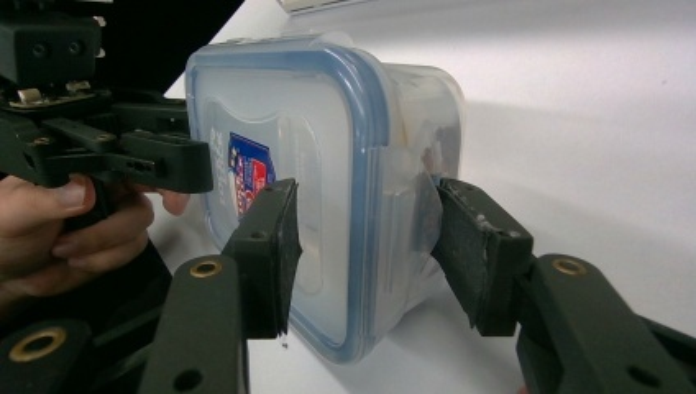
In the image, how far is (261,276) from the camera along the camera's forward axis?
7.0cm

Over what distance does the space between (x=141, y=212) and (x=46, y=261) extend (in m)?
0.06

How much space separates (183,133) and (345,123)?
0.505 feet

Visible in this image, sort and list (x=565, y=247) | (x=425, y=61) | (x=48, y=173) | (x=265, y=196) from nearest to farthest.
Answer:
(x=265, y=196) → (x=565, y=247) → (x=48, y=173) → (x=425, y=61)

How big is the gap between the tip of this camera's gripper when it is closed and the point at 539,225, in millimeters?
60

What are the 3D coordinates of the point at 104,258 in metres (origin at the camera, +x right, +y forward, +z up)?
(-0.150, 0.218, -0.038)

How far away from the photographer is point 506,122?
6.14 inches

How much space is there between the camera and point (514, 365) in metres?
0.11

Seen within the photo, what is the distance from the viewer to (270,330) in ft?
0.24

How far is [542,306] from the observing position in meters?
0.06

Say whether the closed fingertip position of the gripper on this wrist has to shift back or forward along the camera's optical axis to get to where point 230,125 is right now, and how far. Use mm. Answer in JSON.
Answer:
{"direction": "forward", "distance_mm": 28}

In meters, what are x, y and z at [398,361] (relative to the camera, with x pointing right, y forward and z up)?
(0.018, 0.130, -0.060)

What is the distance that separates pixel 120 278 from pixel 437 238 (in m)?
0.26

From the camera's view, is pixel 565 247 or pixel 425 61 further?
pixel 425 61

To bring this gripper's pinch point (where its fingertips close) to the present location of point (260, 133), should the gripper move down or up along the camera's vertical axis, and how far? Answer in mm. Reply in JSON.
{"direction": "up", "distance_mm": 27}

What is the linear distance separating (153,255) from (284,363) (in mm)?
182

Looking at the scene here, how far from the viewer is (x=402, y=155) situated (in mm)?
81

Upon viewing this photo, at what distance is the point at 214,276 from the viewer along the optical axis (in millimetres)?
63

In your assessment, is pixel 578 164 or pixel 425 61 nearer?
pixel 578 164

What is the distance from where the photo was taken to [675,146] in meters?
0.11

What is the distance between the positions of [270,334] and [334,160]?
0.137ft

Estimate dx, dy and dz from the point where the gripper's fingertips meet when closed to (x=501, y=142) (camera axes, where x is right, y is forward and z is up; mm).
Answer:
(57, 40, 30)

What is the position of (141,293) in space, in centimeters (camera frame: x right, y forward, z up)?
(-14.6, 25.3, -6.9)

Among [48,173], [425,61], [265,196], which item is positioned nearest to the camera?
[265,196]

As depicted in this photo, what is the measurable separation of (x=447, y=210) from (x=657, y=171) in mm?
76

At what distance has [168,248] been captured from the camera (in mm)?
283

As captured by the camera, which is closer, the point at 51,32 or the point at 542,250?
the point at 542,250
